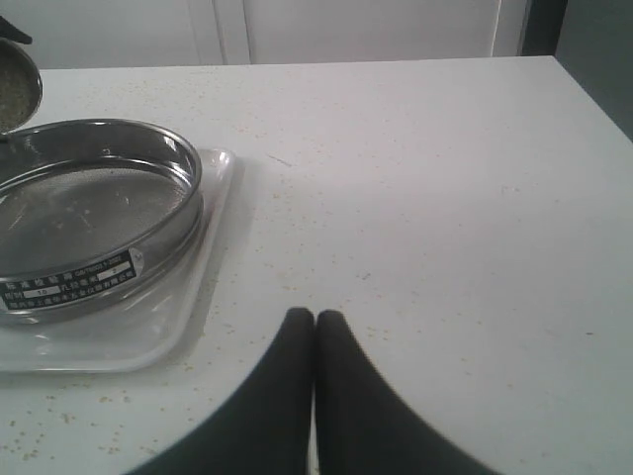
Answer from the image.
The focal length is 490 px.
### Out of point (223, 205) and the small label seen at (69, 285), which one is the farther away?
point (223, 205)

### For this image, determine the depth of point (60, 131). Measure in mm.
approximately 460 millimeters

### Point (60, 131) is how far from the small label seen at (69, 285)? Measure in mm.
approximately 203 millimeters

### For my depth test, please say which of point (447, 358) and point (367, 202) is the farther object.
point (367, 202)

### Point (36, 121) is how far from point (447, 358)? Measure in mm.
approximately 543 millimeters

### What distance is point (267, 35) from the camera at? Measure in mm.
approximately 870 millimeters

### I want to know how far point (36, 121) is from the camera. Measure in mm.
approximately 594 millimeters

